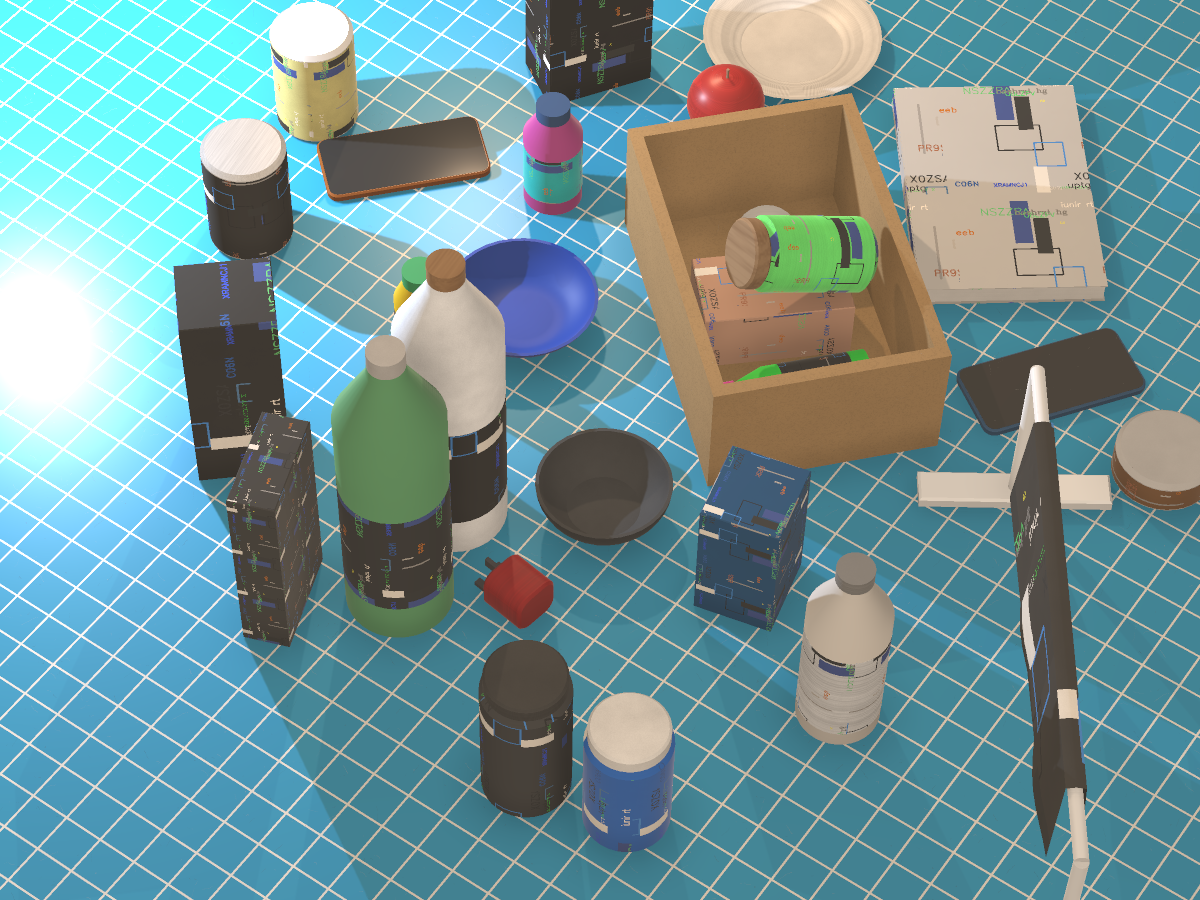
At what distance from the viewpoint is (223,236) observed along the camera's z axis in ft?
9.200

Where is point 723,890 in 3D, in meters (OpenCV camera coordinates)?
(0.094, 0.335, 2.449)

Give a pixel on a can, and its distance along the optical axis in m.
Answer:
[247, 188], 2.746 m

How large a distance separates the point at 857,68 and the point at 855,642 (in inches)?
28.74

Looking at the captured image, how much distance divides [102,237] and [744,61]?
0.612 meters

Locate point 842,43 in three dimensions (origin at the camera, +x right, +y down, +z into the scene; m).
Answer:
(0.225, -0.377, 2.990)

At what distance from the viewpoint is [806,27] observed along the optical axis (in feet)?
9.850

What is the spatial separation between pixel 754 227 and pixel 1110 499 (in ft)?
1.218

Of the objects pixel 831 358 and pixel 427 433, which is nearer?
pixel 427 433

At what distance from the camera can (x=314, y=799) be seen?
8.179 feet

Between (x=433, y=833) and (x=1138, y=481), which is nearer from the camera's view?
(x=433, y=833)

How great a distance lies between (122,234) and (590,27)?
455 mm

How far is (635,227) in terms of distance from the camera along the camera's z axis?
2.808 m

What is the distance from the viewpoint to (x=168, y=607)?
102.36 inches

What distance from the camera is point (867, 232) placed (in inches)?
105.83

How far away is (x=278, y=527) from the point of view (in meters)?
2.455

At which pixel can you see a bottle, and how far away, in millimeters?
[469, 387], 2471 millimeters

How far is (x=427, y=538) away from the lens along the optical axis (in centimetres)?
249.3

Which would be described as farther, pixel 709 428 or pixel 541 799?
pixel 709 428
